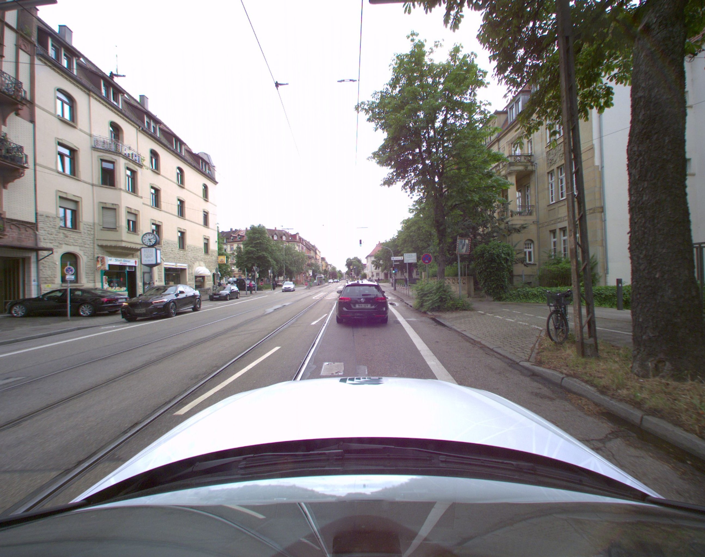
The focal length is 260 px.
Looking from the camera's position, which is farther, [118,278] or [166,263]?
[166,263]

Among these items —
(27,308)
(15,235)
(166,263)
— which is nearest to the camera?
(27,308)

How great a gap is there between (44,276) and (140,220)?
7.54 meters

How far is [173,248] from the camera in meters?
27.4

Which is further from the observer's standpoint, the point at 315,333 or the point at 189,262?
the point at 189,262

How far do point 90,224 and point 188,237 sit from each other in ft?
38.2

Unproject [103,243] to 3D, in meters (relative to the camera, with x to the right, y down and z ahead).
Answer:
(-18.25, -2.39, 18.96)

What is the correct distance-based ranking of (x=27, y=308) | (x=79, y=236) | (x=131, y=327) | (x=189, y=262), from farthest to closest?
(x=189, y=262) > (x=79, y=236) > (x=27, y=308) > (x=131, y=327)

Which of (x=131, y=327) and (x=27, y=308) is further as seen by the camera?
(x=27, y=308)

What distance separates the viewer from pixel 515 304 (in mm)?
12425

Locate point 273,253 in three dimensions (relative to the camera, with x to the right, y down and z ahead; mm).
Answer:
(-17575, -4794, 55086)

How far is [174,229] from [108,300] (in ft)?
53.4

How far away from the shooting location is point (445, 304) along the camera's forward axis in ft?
39.4

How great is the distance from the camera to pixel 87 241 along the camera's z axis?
18.2 meters

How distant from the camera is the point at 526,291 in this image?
13905 millimetres

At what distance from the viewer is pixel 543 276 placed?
16277mm

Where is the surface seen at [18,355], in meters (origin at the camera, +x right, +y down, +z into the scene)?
(-8.01, 1.84, 6.23)

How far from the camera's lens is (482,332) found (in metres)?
7.40

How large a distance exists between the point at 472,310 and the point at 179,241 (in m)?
30.7

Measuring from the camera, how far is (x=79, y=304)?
44.2ft

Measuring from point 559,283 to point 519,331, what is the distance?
466 inches

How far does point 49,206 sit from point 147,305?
36.0 ft

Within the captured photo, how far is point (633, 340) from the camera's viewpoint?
11.7 feet
